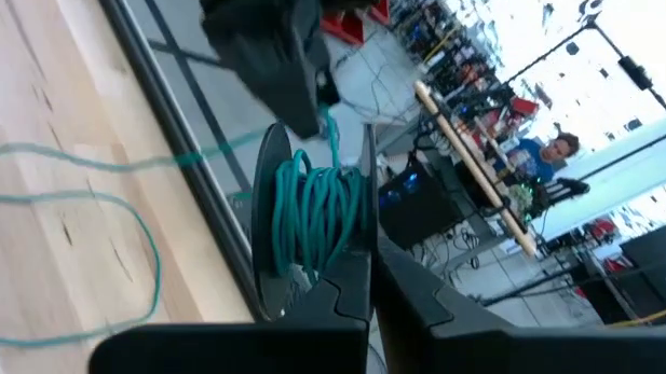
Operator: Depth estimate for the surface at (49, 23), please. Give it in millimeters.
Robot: 369
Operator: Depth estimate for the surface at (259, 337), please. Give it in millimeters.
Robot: 34
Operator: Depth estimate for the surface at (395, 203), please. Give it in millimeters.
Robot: 2380
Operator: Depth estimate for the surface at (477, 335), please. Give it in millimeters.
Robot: 44
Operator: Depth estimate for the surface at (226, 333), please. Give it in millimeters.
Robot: 34
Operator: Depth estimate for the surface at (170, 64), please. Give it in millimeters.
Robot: 1724
